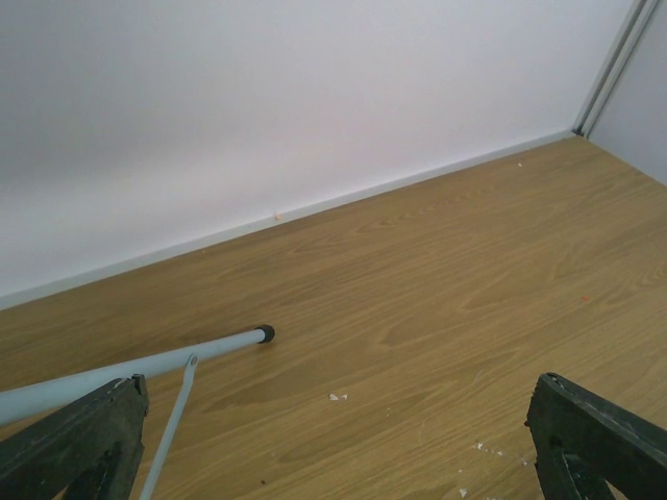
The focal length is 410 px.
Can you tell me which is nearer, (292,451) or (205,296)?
(292,451)

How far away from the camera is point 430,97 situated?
584mm

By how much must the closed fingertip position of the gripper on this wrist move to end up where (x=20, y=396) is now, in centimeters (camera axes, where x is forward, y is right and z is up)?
(8.3, -13.8, -2.8)

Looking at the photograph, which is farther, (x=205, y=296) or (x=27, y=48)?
(x=205, y=296)

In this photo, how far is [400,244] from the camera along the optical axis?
0.547m

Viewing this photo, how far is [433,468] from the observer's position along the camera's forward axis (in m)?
0.356

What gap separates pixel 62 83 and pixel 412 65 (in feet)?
1.311

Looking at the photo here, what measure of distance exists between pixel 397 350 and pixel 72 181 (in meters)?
0.395

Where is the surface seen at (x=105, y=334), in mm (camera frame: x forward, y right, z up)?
(442, -246, -88)

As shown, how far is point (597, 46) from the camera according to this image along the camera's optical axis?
26.45 inches

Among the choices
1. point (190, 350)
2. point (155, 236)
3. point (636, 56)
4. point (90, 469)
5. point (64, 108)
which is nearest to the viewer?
point (90, 469)

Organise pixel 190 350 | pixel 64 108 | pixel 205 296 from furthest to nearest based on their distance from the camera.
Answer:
pixel 205 296, pixel 64 108, pixel 190 350

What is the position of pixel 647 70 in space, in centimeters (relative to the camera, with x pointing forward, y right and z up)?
(67.6, 52.7, 30.7)

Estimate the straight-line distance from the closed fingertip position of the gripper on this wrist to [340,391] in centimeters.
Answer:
32.4

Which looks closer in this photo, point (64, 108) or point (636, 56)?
point (64, 108)

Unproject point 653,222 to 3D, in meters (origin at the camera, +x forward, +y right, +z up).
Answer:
(0.587, 0.467, 0.046)

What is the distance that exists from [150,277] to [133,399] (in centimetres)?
44.7

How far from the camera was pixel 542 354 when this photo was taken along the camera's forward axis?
0.435 metres

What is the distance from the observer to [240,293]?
19.09 inches

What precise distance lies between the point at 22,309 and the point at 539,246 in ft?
2.115

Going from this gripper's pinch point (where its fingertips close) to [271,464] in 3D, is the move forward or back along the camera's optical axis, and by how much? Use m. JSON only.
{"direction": "forward", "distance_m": 0.261}

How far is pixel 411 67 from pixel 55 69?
40.0 cm

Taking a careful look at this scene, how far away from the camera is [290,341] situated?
0.442m

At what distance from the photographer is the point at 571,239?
22.02 inches

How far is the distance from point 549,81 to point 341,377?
0.605m

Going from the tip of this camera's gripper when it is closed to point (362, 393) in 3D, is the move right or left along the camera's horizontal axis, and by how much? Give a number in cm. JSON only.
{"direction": "right", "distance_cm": 2.9}

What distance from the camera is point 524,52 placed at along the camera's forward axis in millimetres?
609
